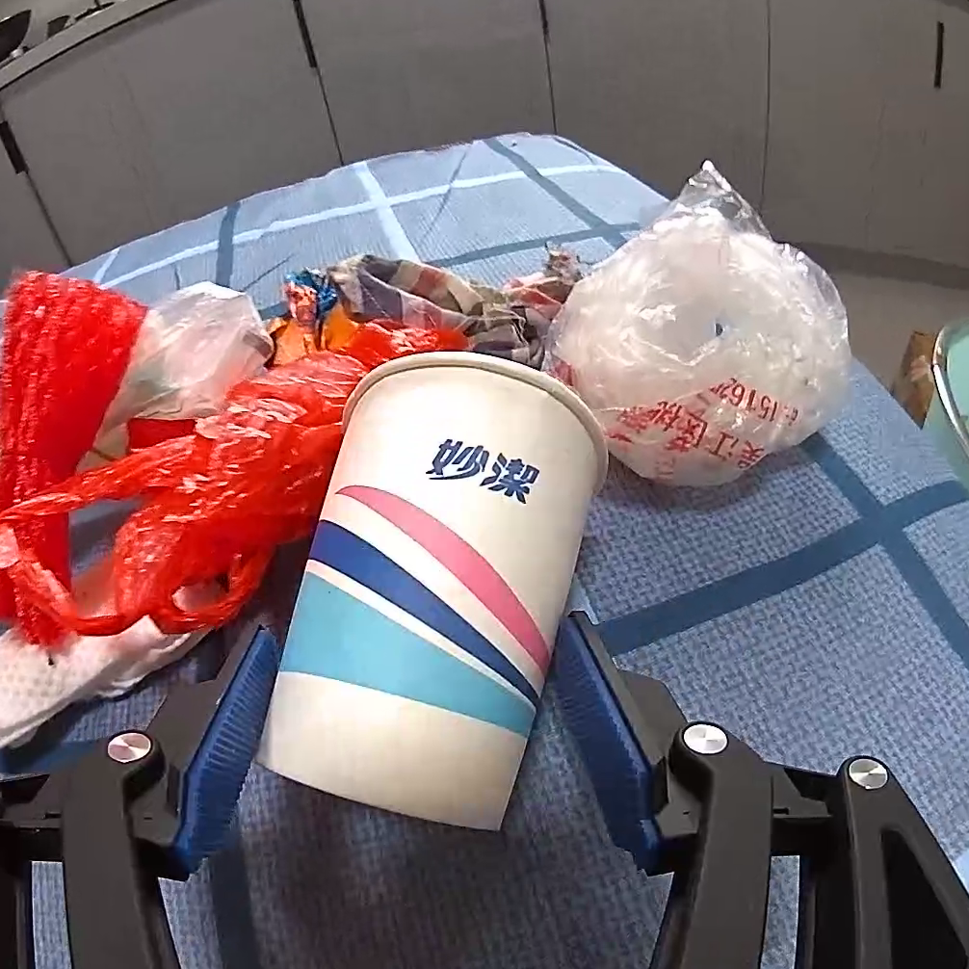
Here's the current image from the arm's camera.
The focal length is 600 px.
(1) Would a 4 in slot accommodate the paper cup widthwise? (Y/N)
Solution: Y
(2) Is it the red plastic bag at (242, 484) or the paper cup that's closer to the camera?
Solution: the paper cup
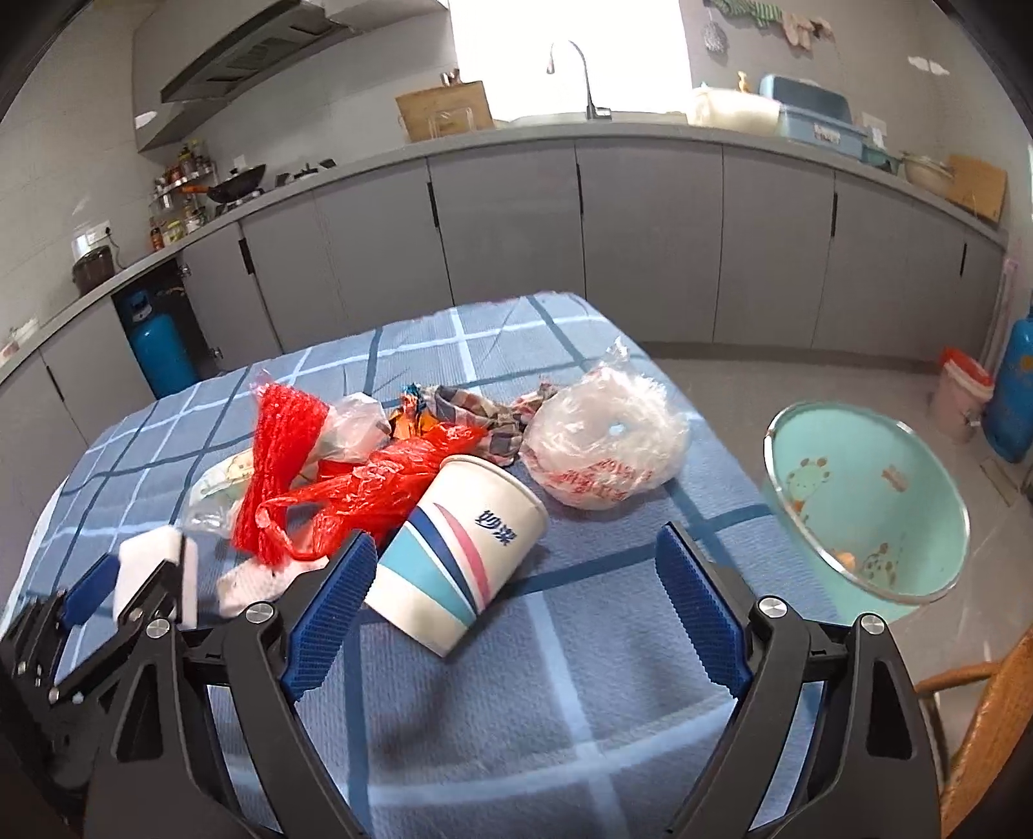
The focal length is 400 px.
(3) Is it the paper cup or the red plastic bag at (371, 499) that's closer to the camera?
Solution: the paper cup
